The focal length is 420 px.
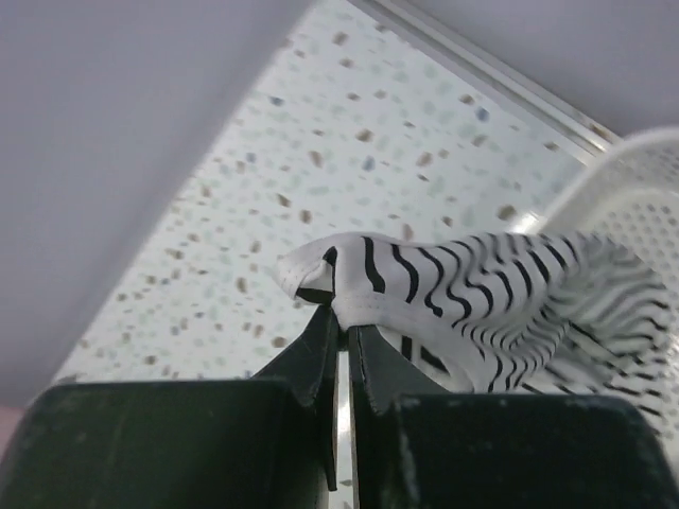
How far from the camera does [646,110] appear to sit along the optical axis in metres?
0.370

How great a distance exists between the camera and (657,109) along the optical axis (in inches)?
14.20

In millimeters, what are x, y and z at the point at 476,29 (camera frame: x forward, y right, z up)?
(477, 149, 268)

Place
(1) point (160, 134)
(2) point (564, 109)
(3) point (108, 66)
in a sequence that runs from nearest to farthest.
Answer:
(2) point (564, 109) → (3) point (108, 66) → (1) point (160, 134)

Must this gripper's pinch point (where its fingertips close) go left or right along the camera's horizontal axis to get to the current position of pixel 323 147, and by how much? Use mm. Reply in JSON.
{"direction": "left", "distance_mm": 32}

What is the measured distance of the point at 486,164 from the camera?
0.471m

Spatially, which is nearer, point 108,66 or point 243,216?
point 108,66

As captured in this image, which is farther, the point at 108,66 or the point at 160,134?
the point at 160,134

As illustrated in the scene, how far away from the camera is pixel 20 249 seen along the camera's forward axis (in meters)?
0.589

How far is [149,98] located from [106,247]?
0.889ft

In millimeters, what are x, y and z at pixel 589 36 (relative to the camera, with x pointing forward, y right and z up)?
(345, 202, 188)

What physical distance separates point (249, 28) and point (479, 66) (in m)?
0.326

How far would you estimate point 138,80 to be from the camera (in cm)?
53.4

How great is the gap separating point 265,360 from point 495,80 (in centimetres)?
45.9

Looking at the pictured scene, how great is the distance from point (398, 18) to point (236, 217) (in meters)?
0.352

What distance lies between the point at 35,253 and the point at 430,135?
1.930ft

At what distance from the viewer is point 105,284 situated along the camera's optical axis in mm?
734

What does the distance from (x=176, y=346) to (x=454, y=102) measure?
1.748 feet

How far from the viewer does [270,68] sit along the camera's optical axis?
0.620 metres

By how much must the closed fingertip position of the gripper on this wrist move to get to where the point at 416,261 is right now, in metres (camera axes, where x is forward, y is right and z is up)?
(0.011, 0.028, 0.018)

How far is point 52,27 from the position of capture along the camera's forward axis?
438 mm

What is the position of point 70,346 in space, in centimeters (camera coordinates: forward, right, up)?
(77.2, -51.9, -15.9)

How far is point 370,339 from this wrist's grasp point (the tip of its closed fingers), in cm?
4.6

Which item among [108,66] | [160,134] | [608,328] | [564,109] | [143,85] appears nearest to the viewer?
[608,328]

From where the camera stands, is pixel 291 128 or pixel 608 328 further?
pixel 291 128

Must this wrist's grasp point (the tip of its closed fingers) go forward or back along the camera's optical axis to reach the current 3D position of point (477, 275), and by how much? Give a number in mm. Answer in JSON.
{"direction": "forward", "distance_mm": 39}

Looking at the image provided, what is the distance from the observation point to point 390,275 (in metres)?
0.149
